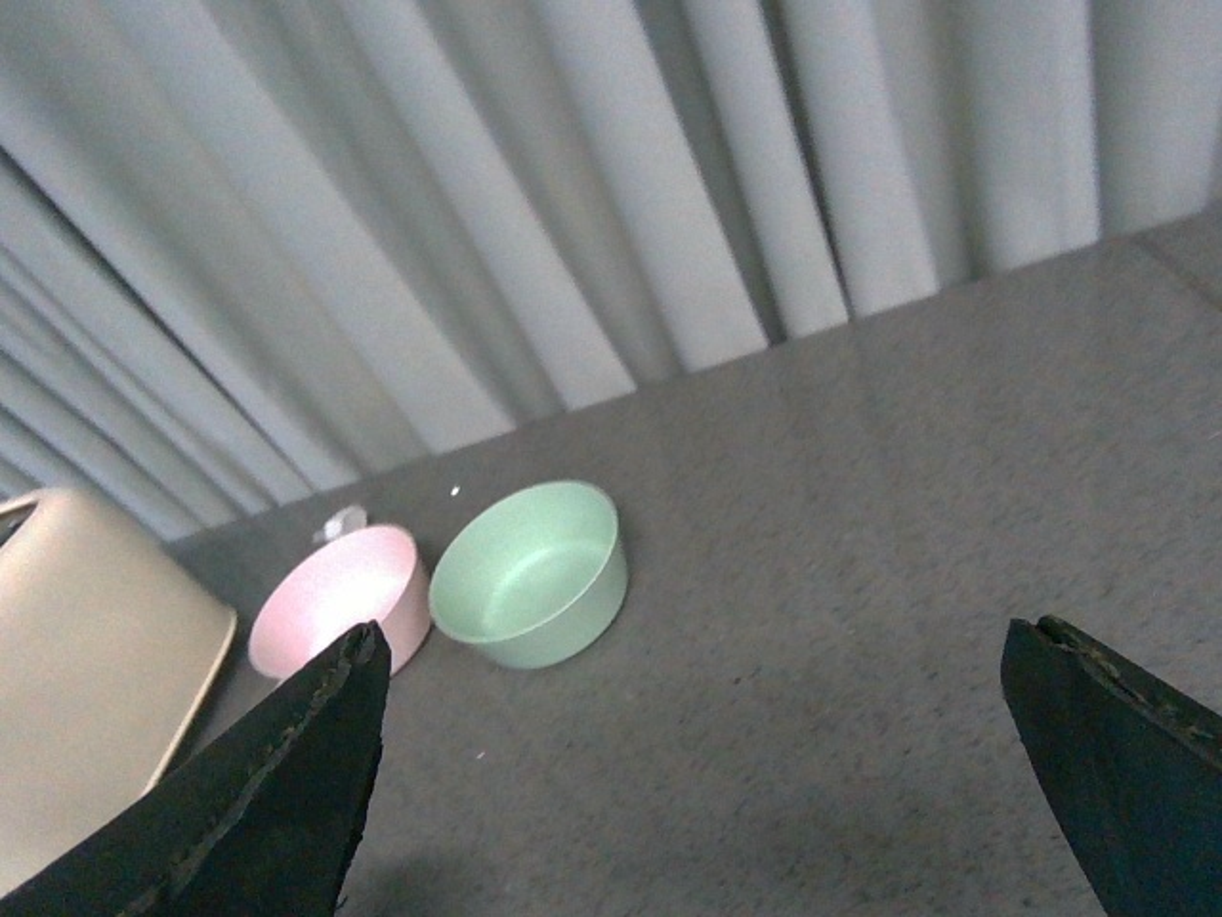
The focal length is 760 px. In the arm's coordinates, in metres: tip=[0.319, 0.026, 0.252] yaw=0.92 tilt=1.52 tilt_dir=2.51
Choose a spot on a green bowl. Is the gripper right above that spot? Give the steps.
Green bowl: pixel (531, 581)
Where the gripper would land: below the image
Offset right in the image ~ -0.148 m
Offset up in the image ~ 0.291 m
Image right, in the arm's axes = (cos(yaw), sin(yaw)) = (cos(0.92), sin(0.92)) = (0.606, 0.796)
Image up, in the arm's axes = (-sin(yaw), cos(yaw)) = (-0.796, 0.606)
Move = offset right * image right + offset up * image up = -0.148 * (0.606, 0.796) + 0.291 * (-0.796, 0.606) = (-0.321, 0.059) m
New position = tip + move = (0.319, 0.026) + (-0.321, 0.059) = (-0.002, 0.085) m
Distance to move = sqrt((-0.321)**2 + 0.059**2) = 0.326 m
Lined up (within 0.02 m)? 0.326 >= 0.02, so no
